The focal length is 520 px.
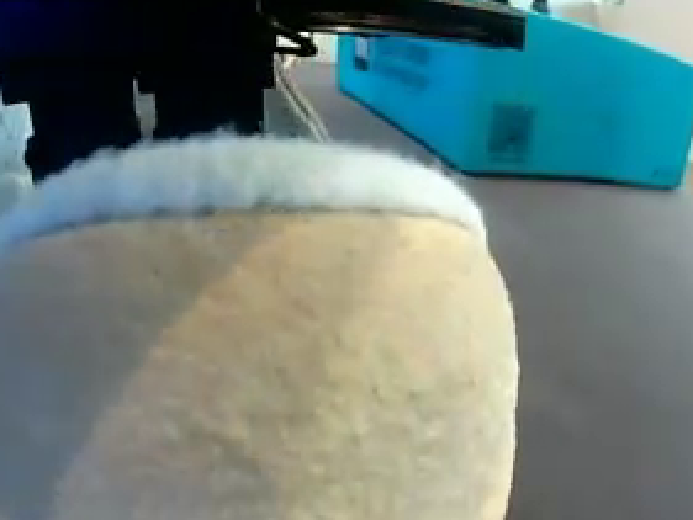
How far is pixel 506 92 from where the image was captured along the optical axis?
38.5 centimetres

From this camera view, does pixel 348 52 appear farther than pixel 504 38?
Yes

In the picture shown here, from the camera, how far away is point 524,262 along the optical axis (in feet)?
0.95

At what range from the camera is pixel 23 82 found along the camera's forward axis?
0.07 metres

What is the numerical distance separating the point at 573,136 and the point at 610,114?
0.05 metres

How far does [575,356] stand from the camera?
0.22 m

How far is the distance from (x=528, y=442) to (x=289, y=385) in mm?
151

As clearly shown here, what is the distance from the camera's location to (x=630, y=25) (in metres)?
4.96

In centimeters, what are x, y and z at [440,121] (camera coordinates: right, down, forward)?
(8.4, -12.0, 43.7)

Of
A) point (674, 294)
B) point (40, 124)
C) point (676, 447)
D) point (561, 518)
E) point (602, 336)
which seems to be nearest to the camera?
point (40, 124)

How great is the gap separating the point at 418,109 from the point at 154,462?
468 mm

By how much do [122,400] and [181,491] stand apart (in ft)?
0.03

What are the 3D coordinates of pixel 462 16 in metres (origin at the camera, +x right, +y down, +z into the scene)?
(0.023, -0.045, 0.087)

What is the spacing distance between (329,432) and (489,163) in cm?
39.6

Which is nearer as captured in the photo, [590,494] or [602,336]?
[590,494]

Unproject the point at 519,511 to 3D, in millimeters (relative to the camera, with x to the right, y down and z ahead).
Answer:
(58, 75, 143)

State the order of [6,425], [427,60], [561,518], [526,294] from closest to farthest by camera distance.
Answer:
1. [6,425]
2. [561,518]
3. [526,294]
4. [427,60]

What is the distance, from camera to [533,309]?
0.814ft

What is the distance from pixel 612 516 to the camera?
143 mm

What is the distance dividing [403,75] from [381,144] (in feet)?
0.28

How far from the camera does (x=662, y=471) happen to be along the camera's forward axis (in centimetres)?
16.1

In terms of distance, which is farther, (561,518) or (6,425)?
(561,518)

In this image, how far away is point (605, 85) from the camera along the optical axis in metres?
0.41
